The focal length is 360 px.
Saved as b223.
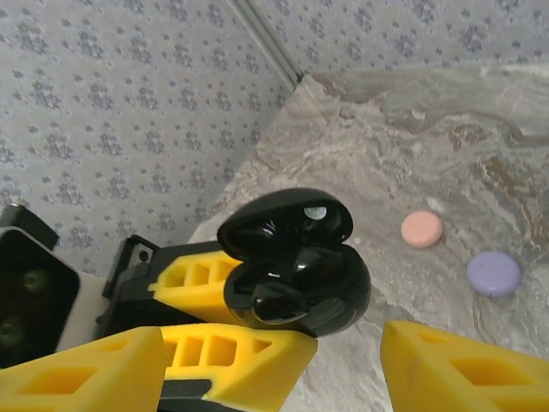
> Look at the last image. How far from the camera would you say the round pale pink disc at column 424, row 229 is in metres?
approx. 0.450 meters
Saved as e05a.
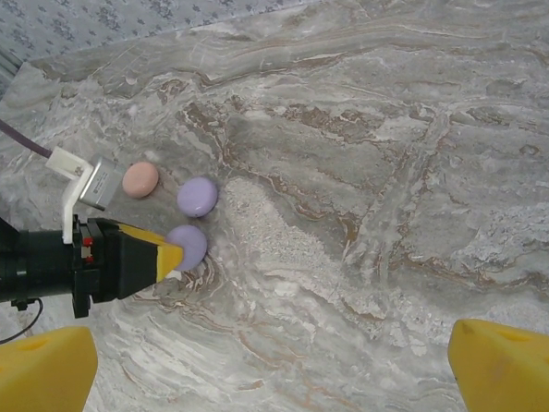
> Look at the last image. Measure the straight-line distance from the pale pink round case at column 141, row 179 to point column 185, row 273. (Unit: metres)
approx. 0.143 meters
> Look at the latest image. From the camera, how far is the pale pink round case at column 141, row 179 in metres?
approx. 0.457 meters
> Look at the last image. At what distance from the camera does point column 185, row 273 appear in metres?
approx. 0.398 meters
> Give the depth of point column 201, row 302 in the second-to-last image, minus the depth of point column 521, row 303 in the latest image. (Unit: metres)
-0.142 meters
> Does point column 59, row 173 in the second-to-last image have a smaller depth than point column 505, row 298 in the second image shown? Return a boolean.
false
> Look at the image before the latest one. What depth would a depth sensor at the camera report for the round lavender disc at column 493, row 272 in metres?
approx. 0.378 meters
